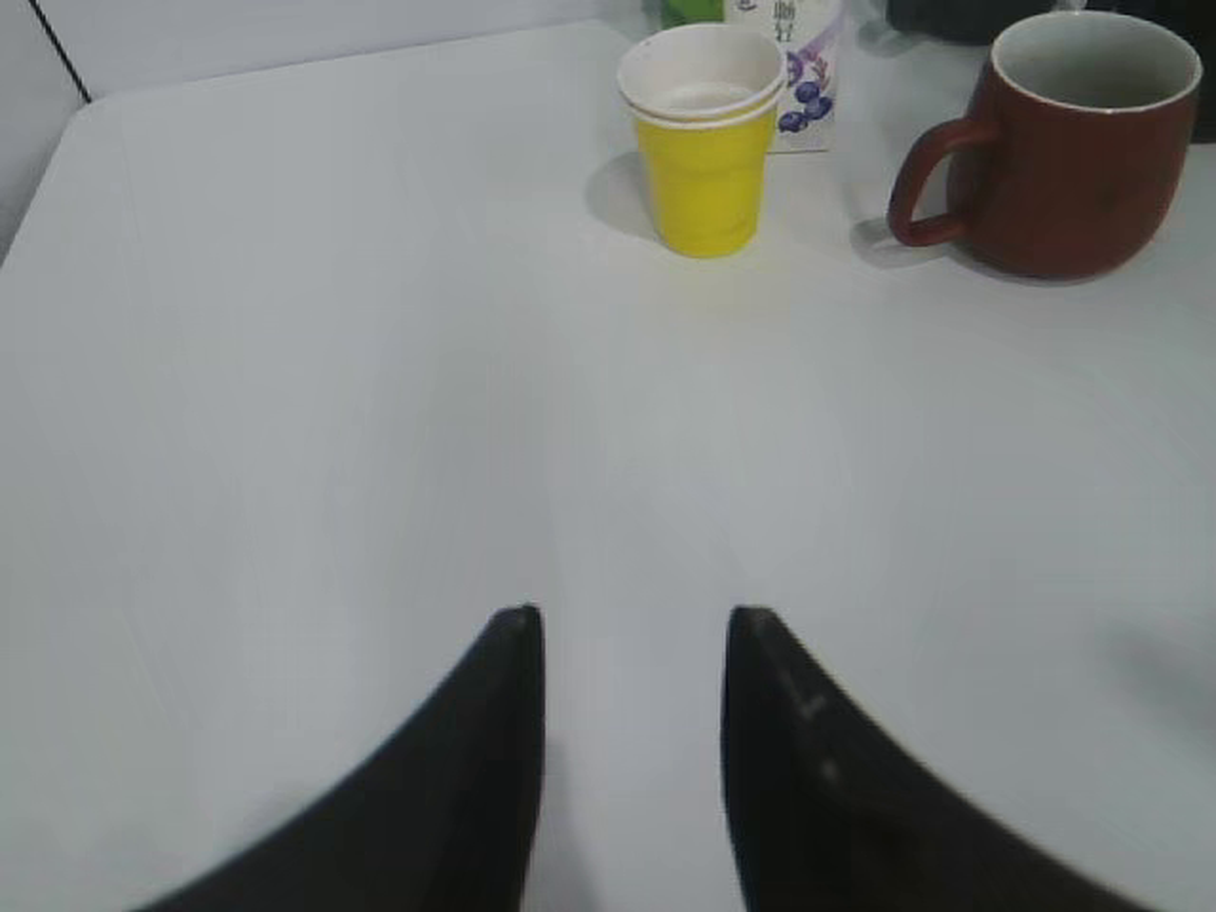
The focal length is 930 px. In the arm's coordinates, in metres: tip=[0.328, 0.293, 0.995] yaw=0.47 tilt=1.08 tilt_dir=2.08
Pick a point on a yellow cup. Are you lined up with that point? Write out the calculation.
Yellow cup: pixel (705, 139)
Where the gripper would land, going straight down: below the image
Error right in the image ≈ 0.026 m
Error up in the image ≈ 0.286 m
Image right, in the arm's axes = (cos(yaw), sin(yaw)) = (cos(0.47), sin(0.47)) = (0.892, 0.453)
Image up, in the arm's axes = (-sin(yaw), cos(yaw)) = (-0.453, 0.892)
Move = error right × image right + error up × image up = 0.026 × (0.892, 0.453) + 0.286 × (-0.453, 0.892) = (-0.106, 0.267) m
Target = tip + move = (0.328, 0.293) + (-0.106, 0.267) = (0.222, 0.560) m
Length of the move = √((-0.106)² + 0.267²) = 0.287 m
Lined up (within 0.02 m)? 0.287 ≥ 0.02, so no
